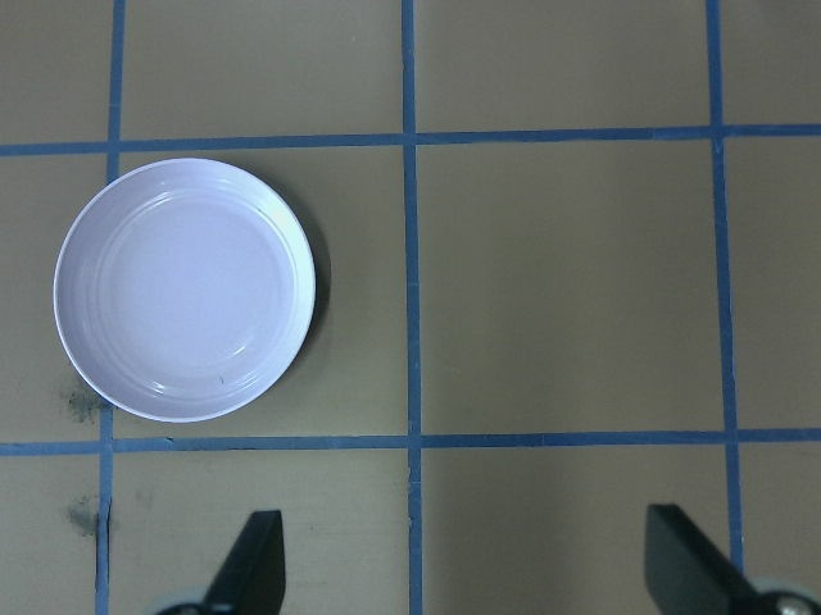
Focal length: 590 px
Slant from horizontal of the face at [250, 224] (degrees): 12 degrees
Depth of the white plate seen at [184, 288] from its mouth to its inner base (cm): 2 centimeters
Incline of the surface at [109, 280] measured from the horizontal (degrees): 14 degrees
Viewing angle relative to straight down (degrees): 5 degrees
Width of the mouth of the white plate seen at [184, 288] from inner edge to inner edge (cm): 19 centimeters
